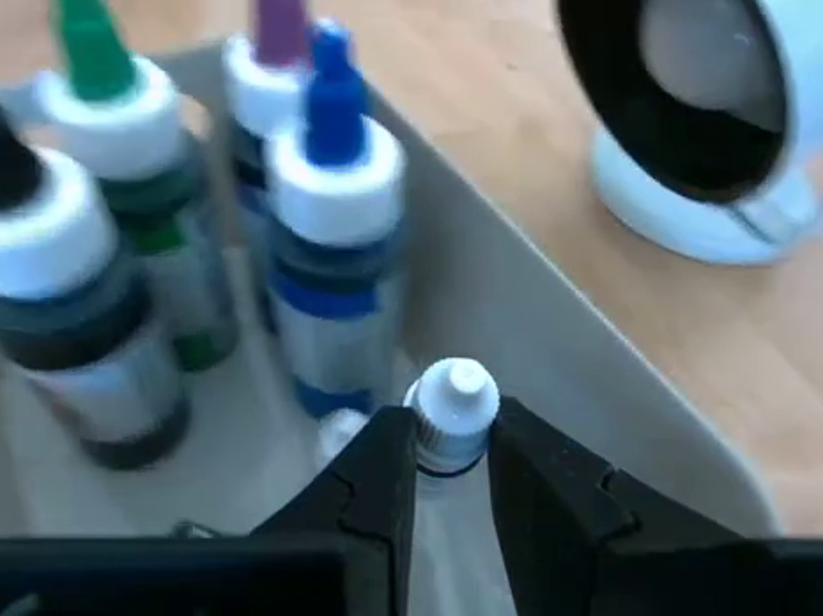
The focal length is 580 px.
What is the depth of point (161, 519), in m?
0.162
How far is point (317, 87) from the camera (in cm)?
10.2
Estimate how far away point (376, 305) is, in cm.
13.7
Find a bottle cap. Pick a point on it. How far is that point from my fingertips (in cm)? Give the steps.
Where the fingertips would meet: pixel (449, 419), depth ≈ 10.9 cm
Bottle cap: pixel (452, 397), depth ≈ 9.3 cm
Forward = object depth − fingertip depth = 9.3 − 10.9 = -1.6 cm
Right of the fingertips ≈ -0.1 cm
Down from the fingertips ≈ -0.6 cm
Straight-line distance = √(forward² + right² + down²) = √((-1.6)² + (-0.1)² + (-0.6)²) = 1.7 cm
